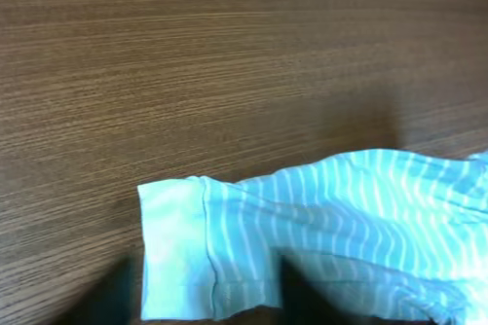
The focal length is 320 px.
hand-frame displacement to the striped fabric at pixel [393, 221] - 12.1 cm right; 5.9 cm down; 9.2 cm forward
